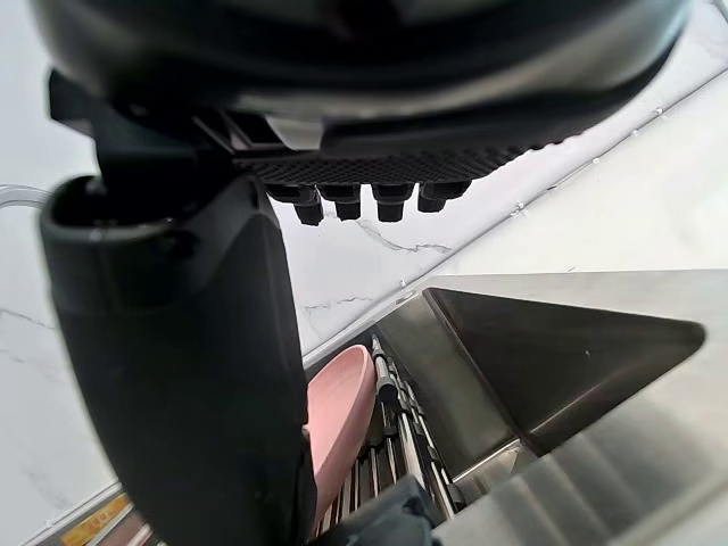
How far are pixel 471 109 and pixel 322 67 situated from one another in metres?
0.022

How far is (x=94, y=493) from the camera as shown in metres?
0.538

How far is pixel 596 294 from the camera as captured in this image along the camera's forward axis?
0.117m

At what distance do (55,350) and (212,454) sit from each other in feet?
2.223

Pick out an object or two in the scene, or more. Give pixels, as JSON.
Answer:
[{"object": "pink plate", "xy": [340, 421]}]

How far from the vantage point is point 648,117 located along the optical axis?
0.523 meters

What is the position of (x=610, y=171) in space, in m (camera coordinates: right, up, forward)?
(0.363, 0.161, 0.512)

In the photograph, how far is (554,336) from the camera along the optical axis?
144mm

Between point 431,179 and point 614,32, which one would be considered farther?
point 431,179

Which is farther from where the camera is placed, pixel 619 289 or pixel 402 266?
pixel 402 266

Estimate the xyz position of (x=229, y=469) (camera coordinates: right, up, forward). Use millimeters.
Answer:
(-21, -29, 53)

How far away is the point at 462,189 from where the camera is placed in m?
0.108

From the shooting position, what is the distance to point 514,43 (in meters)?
0.042

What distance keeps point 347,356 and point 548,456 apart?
0.710ft

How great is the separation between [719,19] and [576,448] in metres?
0.828

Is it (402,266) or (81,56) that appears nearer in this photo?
(81,56)

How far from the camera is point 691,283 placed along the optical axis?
0.092 metres

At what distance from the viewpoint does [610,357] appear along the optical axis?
11.2 centimetres
